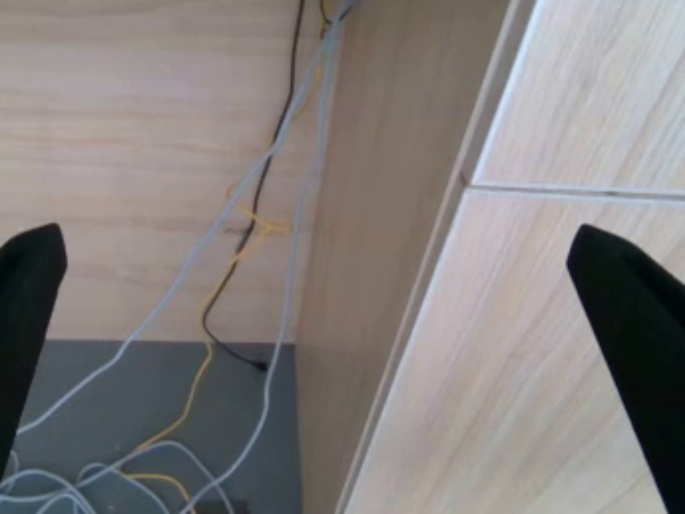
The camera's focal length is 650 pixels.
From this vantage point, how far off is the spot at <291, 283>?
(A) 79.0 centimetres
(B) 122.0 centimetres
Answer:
B
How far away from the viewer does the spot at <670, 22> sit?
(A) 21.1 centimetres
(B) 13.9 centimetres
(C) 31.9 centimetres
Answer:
C
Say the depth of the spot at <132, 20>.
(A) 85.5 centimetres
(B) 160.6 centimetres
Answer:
A
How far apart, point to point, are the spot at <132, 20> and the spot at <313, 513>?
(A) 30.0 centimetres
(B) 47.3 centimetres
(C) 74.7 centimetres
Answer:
C
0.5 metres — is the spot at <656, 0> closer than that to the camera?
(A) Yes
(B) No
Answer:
A
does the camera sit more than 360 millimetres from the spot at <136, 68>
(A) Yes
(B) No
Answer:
A
